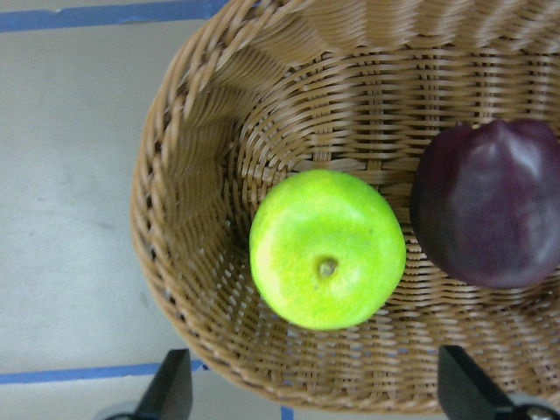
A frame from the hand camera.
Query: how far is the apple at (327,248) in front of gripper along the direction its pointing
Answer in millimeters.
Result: 33 mm.
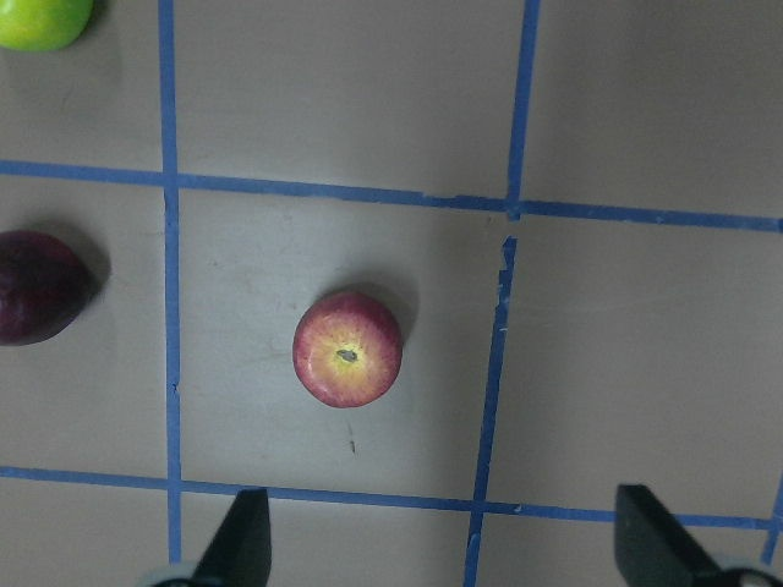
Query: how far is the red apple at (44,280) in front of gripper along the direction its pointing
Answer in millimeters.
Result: 207 mm.
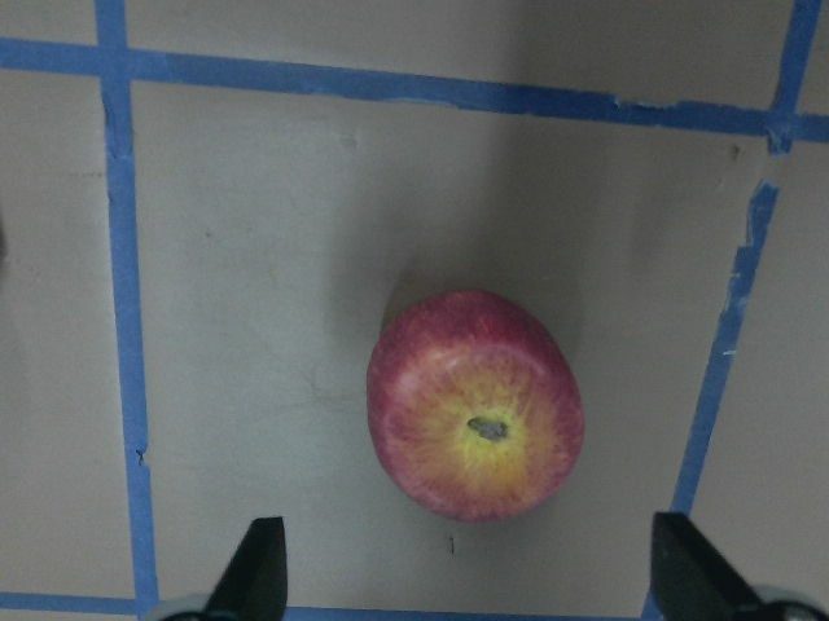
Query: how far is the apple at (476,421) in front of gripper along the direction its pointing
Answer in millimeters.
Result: 29 mm.
